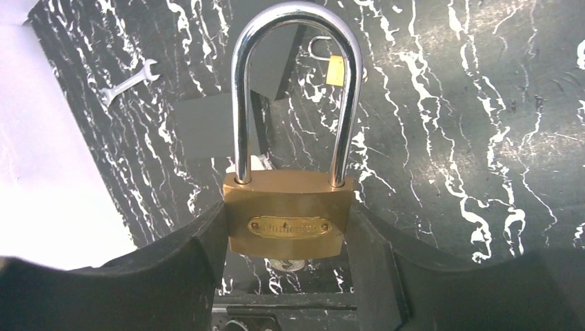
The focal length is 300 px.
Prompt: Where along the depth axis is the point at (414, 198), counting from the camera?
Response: 40.1 centimetres or so.

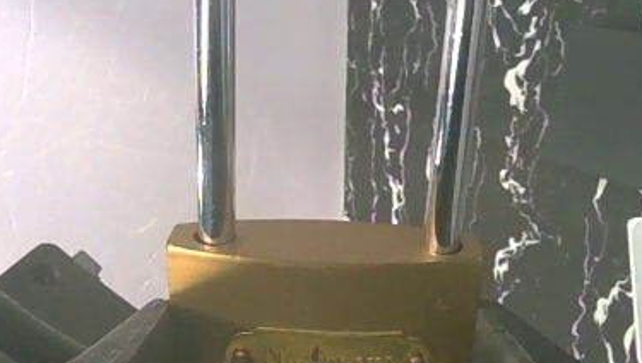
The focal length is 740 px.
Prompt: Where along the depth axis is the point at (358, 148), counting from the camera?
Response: 80.9 centimetres or so.

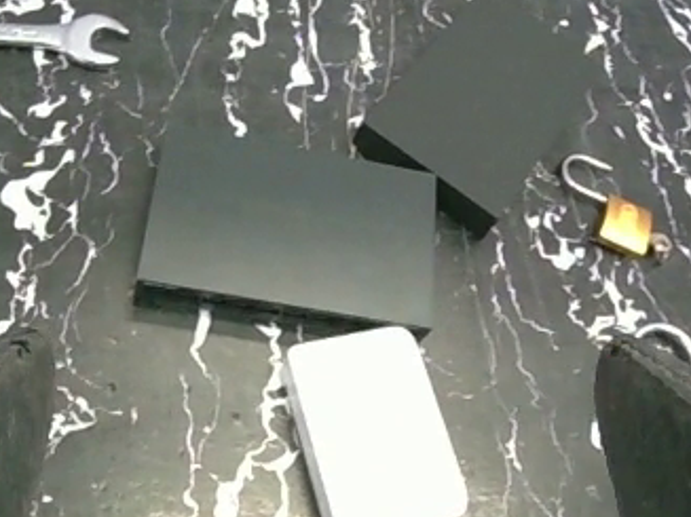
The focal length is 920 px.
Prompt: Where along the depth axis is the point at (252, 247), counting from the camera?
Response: 48.7 centimetres or so.

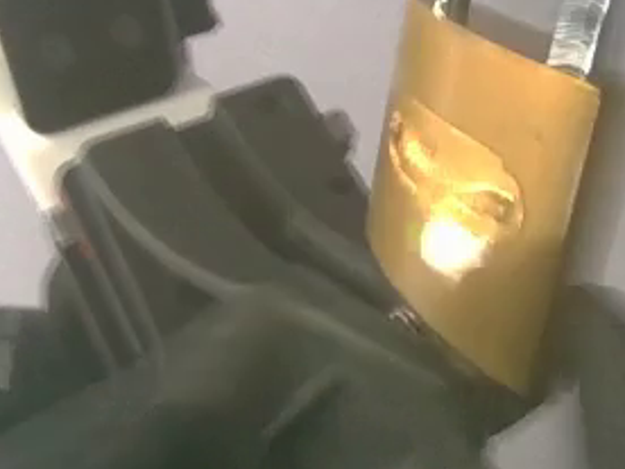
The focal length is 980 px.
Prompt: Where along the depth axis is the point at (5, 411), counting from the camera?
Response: 28.0 centimetres or so.

